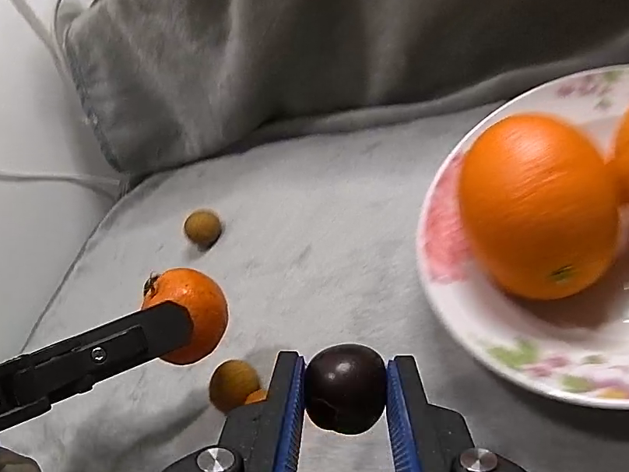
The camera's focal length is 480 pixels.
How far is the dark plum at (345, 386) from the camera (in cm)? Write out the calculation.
Real size ≈ 2.4 cm
Opposite edges: (345, 343), (345, 433)
Size in pixels = 433 − 343 = 90 px
Distance from the camera = focal length × real size ÷ size in pixels = 480 × 2.4 ÷ 90 = 12.8 cm
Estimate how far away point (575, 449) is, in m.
0.135
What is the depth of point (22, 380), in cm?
11.6
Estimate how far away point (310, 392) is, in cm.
12.0
